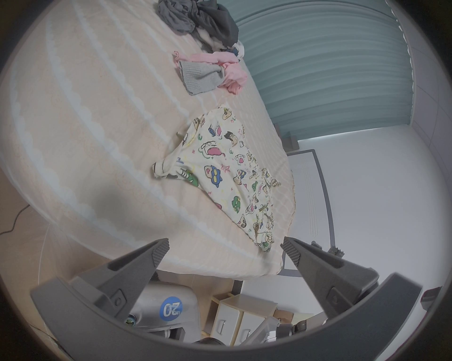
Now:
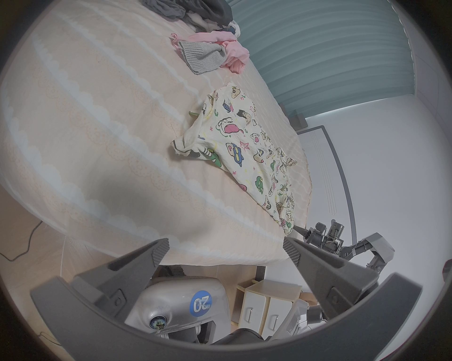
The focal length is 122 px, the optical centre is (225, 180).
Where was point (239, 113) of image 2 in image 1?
[226, 135]
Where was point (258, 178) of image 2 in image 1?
[236, 197]
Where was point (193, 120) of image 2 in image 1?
[179, 141]
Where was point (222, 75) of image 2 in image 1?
[218, 95]
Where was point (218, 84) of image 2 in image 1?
[211, 105]
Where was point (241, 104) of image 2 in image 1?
[230, 127]
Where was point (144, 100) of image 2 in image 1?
[136, 120]
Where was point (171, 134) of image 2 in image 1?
[156, 154]
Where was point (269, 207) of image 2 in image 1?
[244, 226]
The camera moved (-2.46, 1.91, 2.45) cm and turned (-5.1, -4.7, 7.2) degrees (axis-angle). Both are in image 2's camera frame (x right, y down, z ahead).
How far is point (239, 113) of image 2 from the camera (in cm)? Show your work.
Same point in image 1: (226, 135)
Lens distortion: too large to triangulate
Depth by eye ≈ 29.4 cm
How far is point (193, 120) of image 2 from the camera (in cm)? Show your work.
Same point in image 1: (179, 141)
Lens distortion: too large to triangulate
Depth by eye ≈ 18.5 cm
